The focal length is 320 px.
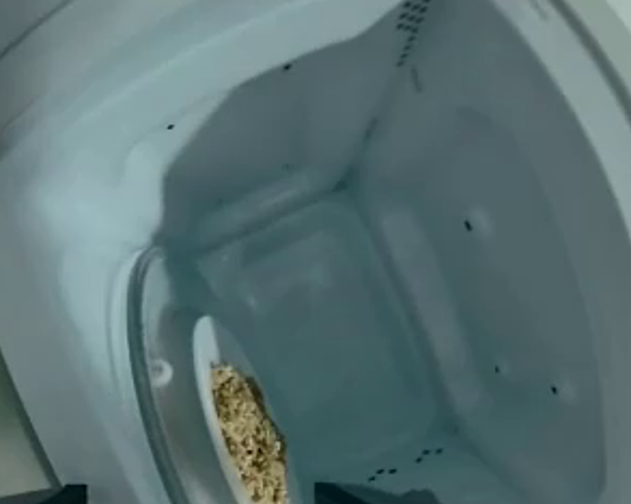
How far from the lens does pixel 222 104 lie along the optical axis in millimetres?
160

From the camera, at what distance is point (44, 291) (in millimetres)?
81

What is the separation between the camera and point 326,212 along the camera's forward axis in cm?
36.5

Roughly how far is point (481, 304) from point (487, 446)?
0.133 m

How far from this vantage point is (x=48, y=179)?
9.8 cm

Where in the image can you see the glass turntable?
(175, 494)

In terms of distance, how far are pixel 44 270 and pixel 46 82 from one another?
61mm

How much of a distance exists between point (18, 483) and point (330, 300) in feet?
1.046

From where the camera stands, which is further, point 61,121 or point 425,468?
point 425,468

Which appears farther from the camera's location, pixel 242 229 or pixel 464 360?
pixel 242 229

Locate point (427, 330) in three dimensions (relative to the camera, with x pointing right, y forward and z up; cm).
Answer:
(11.3, 32.3, -7.3)

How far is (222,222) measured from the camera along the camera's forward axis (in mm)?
316

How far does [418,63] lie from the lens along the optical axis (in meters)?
0.158

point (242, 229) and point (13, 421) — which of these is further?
point (242, 229)

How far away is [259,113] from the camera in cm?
18.5

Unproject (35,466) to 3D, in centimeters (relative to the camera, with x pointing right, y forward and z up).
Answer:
(-10.1, 7.3, -7.7)

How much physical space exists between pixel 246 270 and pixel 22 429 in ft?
0.931

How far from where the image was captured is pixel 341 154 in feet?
0.969
